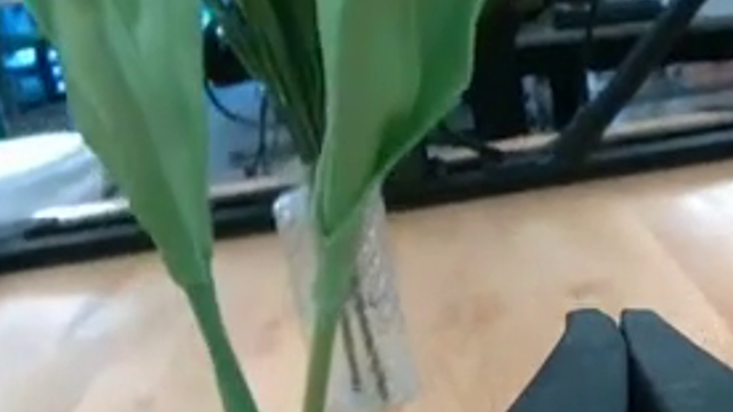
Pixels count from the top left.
### I need to know: is pixel 715,344 nearer the camera than pixel 163,221 is?
[A] Yes [B] No
[B]

### What's the camera depth reading for pixel 649,392?
[A] 32 centimetres [B] 8 centimetres [C] 16 centimetres
[B]

### Distance of pixel 715,344 relative to pixel 694,139?
[A] 35 centimetres [B] 23 centimetres [C] 15 centimetres
[A]

### quick q: pixel 694,352 farther from cam than pixel 378,314?
[A] No [B] Yes
[A]

### How far from the camera would you say pixel 535,304 is?
[A] 55 centimetres [B] 109 centimetres [C] 39 centimetres [D] 77 centimetres
[A]

### I'm wondering how far pixel 163,221 is from pixel 378,314.
[A] 63 centimetres [B] 13 centimetres [C] 139 centimetres [D] 29 centimetres
[D]

### What's the range from the camera to pixel 694,139?
[A] 148 centimetres [B] 291 centimetres [C] 76 centimetres [D] 39 centimetres
[C]

